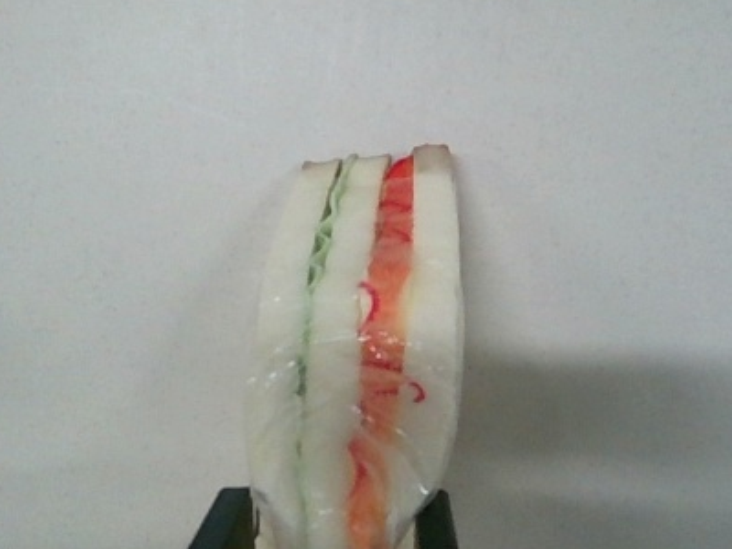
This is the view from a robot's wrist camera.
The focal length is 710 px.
<question>Is the spot at (x=599, y=163) more distant from the camera than 10 cm?
1. No 2. Yes</question>
<answer>2. Yes</answer>
<question>Need the farther of the spot at (x=440, y=335) and the spot at (x=32, y=529) from the camera.
1. the spot at (x=32, y=529) 2. the spot at (x=440, y=335)</question>
<answer>1. the spot at (x=32, y=529)</answer>
<question>Check whether the distance from the camera to the spot at (x=33, y=94) exceeds 49 cm.
1. Yes 2. No</question>
<answer>2. No</answer>
<question>So how far is the spot at (x=599, y=163) from the spot at (x=518, y=440)?
1. 5.1 cm 2. 9.0 cm 3. 1.7 cm 4. 2.9 cm</question>
<answer>2. 9.0 cm</answer>
<question>Work out how far the spot at (x=440, y=335) is from the spot at (x=341, y=110).
1. 46.5 cm 2. 9.7 cm 3. 21.3 cm 4. 101.6 cm</question>
<answer>2. 9.7 cm</answer>
